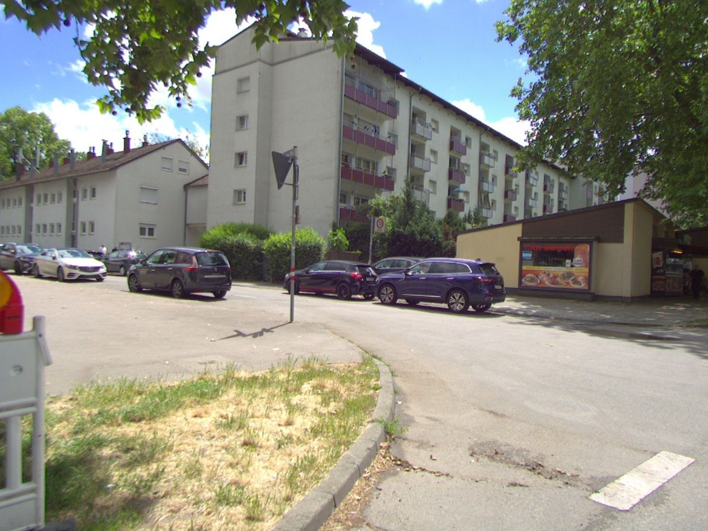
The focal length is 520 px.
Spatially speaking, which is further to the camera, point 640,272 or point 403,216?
point 403,216

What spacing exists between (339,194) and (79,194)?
2277 cm

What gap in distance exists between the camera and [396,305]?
17.2m

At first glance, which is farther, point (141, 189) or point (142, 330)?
point (141, 189)

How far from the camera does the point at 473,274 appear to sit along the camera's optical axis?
16227 millimetres

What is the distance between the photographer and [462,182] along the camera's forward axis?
53.4 meters

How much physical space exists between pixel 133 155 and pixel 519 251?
30963 mm

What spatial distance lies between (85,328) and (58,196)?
4369 centimetres

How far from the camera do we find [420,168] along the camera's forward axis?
4675cm

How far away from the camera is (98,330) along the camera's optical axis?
8.63m

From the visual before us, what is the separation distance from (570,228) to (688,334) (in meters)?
11.8

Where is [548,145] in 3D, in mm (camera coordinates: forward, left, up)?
(25426, -9340, 5567)

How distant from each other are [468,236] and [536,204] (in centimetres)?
4847

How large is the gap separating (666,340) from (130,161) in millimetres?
39111

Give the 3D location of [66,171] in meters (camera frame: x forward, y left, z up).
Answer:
(45.68, 25.87, 8.12)

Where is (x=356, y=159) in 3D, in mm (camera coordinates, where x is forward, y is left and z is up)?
(38687, -138, 7587)

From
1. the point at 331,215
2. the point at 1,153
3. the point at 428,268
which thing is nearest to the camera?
the point at 428,268

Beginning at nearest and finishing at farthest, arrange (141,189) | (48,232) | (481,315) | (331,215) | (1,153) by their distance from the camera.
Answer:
(481,315)
(331,215)
(141,189)
(48,232)
(1,153)

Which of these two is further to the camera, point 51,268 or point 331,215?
point 331,215

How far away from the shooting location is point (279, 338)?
9.04 m

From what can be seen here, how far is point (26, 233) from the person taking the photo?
166ft

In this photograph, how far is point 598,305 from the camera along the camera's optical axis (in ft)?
64.9

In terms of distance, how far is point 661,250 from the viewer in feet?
84.0
